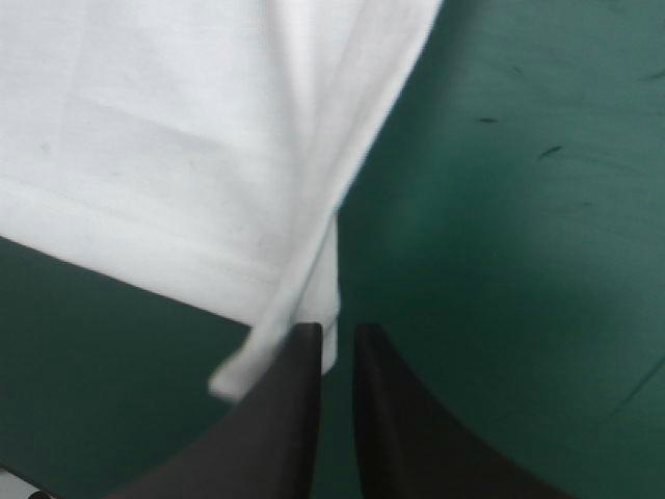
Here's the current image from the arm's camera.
What depth does the camera see the surface at <136, 85> at? A rough figure will do. Answer: 16 cm
What is the depth value of the surface at <381, 323>? A rough figure will do. Answer: 15 cm
depth from camera for the surface at <555, 264>
A rough figure will do. Answer: 14 cm
what is distance of the surface at <440, 437> to the camera
A rough figure will do. Answer: 7 cm
Hey, which is nearer the camera, the surface at <498, 471> or the surface at <421, 303>? Answer: the surface at <498, 471>
Estimate the camera's range to the surface at <240, 423>. A rough figure will do. Answer: 8 cm
In three-dimensional space, how far apart are the surface at <421, 303> and the surface at <240, 423>? A rough figure will do. Answer: 8 cm
